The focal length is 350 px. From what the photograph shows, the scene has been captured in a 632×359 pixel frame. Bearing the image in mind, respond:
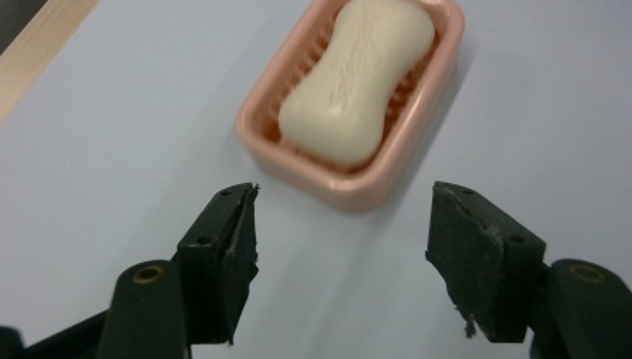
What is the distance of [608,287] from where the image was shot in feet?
0.206

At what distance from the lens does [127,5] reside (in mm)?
283

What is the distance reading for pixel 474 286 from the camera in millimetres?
79

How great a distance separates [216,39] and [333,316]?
205 mm

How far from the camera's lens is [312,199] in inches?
7.60

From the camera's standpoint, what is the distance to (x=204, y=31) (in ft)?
0.845

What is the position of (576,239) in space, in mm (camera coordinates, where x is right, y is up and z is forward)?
(125, -29, 165)

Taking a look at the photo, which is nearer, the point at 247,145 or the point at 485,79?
the point at 247,145

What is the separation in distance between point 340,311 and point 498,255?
0.114 m

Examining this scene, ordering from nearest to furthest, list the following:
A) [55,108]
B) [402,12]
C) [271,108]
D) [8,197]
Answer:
1. [402,12]
2. [271,108]
3. [8,197]
4. [55,108]

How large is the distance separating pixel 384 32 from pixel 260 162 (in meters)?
0.092

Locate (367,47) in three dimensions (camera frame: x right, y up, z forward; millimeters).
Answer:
(25, 63, 167)

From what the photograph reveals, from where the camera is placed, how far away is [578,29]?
0.677 ft

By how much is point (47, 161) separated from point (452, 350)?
274 mm

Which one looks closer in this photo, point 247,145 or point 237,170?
point 247,145

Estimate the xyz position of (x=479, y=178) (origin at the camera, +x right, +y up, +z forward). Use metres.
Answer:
(0.086, 0.000, 0.183)

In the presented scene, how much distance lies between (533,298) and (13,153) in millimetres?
314

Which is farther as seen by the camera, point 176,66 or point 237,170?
point 176,66

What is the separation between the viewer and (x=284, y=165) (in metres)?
0.173

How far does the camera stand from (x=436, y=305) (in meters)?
0.163

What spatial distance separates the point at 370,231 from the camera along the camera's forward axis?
0.182 metres

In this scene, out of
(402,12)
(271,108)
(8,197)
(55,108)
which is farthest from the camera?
(55,108)

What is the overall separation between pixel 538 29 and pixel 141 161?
26.0cm
